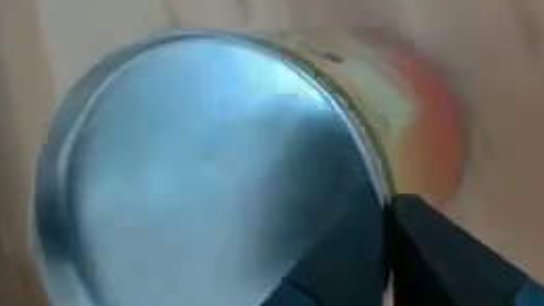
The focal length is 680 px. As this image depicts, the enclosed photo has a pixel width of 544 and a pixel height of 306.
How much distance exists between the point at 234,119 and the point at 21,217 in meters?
0.155

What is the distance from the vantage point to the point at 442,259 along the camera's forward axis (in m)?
0.080

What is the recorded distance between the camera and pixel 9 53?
0.249 meters

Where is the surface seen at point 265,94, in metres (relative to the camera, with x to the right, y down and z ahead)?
(-0.001, -0.010, 0.120)

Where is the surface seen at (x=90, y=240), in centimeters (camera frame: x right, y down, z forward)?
(-3.5, 1.7, 13.6)

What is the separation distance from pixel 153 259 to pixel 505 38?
11.4 centimetres

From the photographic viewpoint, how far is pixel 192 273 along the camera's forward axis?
0.129m

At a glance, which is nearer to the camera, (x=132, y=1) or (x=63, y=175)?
(x=63, y=175)

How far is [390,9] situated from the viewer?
0.638ft

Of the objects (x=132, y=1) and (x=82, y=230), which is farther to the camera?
(x=132, y=1)

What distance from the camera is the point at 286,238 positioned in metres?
0.122

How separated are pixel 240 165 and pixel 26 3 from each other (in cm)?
15.6

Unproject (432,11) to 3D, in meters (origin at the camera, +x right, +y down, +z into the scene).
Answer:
(0.046, -0.041, 0.190)

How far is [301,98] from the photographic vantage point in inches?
4.64

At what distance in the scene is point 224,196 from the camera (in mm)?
126

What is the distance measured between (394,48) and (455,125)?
26mm

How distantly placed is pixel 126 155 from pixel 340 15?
3.71 inches

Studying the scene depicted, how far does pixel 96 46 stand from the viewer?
0.768 ft

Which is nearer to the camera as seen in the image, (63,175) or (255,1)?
(63,175)

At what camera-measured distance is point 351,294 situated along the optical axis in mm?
72

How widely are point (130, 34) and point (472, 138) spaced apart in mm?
117
